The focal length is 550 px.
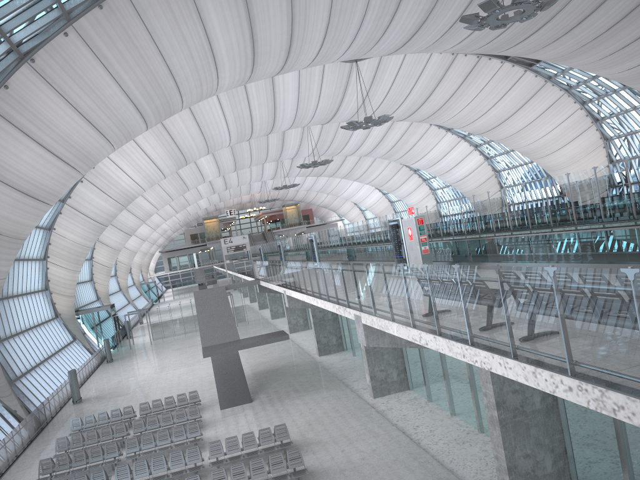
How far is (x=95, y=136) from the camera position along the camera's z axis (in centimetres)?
2568

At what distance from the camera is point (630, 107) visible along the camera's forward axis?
45.0 metres

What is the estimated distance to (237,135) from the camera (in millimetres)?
46065

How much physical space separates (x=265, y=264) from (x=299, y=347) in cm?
1152

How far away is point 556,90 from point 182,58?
34.8 metres

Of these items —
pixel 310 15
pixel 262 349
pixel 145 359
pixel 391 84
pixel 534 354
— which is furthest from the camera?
pixel 391 84

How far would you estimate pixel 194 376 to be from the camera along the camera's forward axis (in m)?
32.3

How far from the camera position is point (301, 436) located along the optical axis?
19223 millimetres

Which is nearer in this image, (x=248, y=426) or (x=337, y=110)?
(x=248, y=426)

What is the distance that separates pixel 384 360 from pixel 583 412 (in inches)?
429

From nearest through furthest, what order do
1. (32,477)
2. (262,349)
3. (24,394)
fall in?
(32,477) < (24,394) < (262,349)

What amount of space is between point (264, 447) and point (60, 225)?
2847cm

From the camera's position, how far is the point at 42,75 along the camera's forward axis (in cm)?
2153

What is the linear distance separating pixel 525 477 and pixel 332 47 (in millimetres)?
23920

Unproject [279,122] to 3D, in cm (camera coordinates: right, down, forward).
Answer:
(-345, -988, 4672)

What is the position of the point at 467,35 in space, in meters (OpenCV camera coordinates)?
(8.62, -11.95, 32.47)

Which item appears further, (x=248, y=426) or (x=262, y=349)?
(x=262, y=349)

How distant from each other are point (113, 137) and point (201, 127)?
15.7 meters

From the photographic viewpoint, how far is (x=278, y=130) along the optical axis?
49.6m

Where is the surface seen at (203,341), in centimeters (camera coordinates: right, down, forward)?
(-514, 448, 2443)

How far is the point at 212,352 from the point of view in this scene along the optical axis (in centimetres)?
2252

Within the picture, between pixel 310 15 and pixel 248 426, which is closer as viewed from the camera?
pixel 248 426

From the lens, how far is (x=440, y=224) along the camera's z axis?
21567 mm
